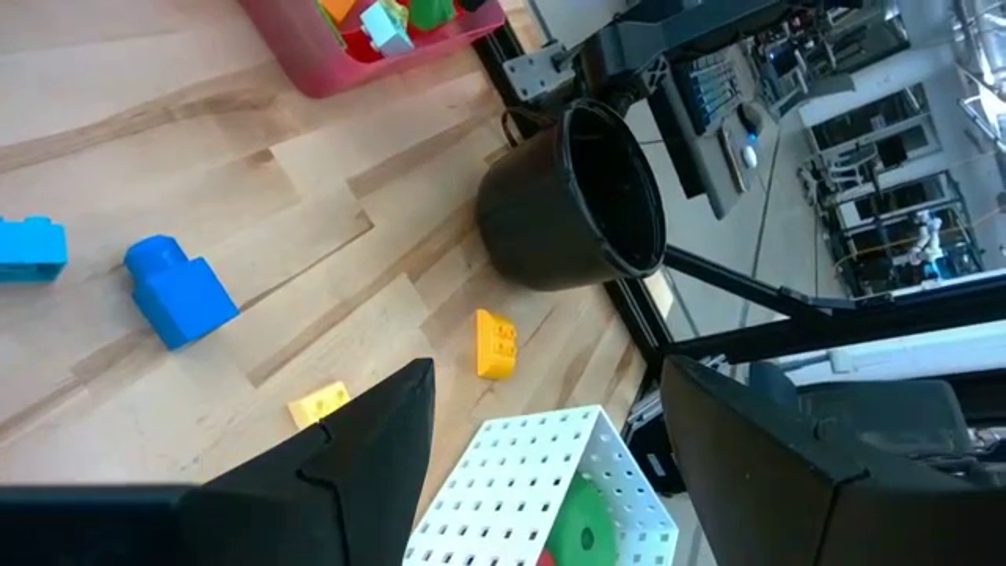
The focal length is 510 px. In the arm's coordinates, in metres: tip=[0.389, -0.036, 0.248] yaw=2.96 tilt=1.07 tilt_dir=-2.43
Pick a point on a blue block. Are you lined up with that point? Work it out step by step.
Blue block: pixel (186, 305)
Where the gripper would land if lowered straight down: (161, 450)
Error right in the image: about -0.014 m, ignoring height (the point only appears right of the landing spot because of the viewpoint)
Error up in the image: about 0.071 m
Image right, in the arm's axes = (cos(yaw), sin(yaw)) = (cos(2.96), sin(2.96)) = (-0.984, 0.181)
Image up, in the arm's axes = (-sin(yaw), cos(yaw)) = (-0.181, -0.984)
Move = error right * image right + error up * image up = -0.014 * (-0.984, 0.181) + 0.071 * (-0.181, -0.984) = (0.001, -0.072) m
New position = tip + move = (0.389, -0.036) + (0.001, -0.072) = (0.390, -0.108) m
Length of the move = sqrt(0.001^2 + (-0.072)^2) = 0.072 m
Lined up (within 0.02 m)? 0.072 >= 0.02, so no
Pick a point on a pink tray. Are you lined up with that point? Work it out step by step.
Pink tray: pixel (323, 69)
Where the gripper would land if lowered straight down: (161, 450)
Error right in the image: about 0.033 m
Error up in the image: about 0.269 m
Image right, in the arm's axes = (cos(yaw), sin(yaw)) = (cos(2.96), sin(2.96)) = (-0.984, 0.181)
Image up, in the arm's axes = (-sin(yaw), cos(yaw)) = (-0.181, -0.984)
Move = error right * image right + error up * image up = 0.033 * (-0.984, 0.181) + 0.269 * (-0.181, -0.984) = (-0.081, -0.259) m
New position = tip + move = (0.389, -0.036) + (-0.081, -0.259) = (0.308, -0.295) m
Length of the move = sqrt((-0.081)^2 + (-0.259)^2) = 0.271 m
Lined up (within 0.02 m)? 0.271 >= 0.02, so no
